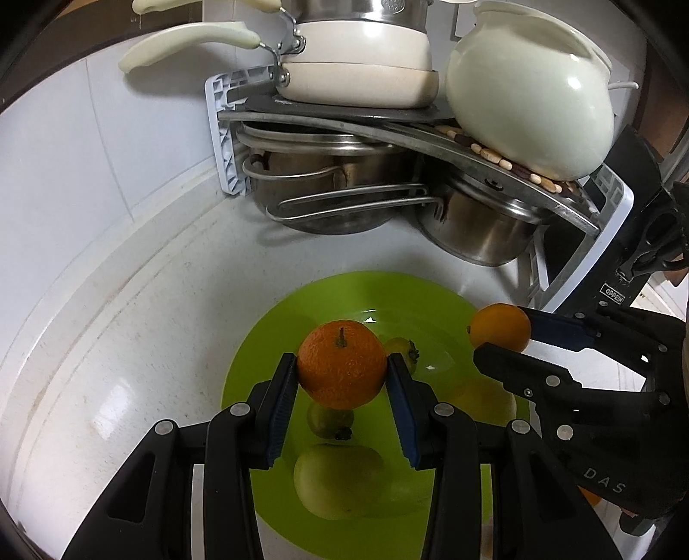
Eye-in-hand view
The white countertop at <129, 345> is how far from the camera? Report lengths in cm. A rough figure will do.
About 18 centimetres.
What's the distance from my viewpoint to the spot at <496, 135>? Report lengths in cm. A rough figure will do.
About 14 centimetres.
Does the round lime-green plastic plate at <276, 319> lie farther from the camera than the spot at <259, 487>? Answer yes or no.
Yes.
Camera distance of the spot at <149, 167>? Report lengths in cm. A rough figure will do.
About 21 centimetres.
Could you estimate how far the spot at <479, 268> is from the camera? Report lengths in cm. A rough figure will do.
About 27 centimetres.
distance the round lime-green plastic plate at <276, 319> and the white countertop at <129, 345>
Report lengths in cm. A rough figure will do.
About 15 centimetres.
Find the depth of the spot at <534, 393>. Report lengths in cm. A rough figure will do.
About 9 centimetres.
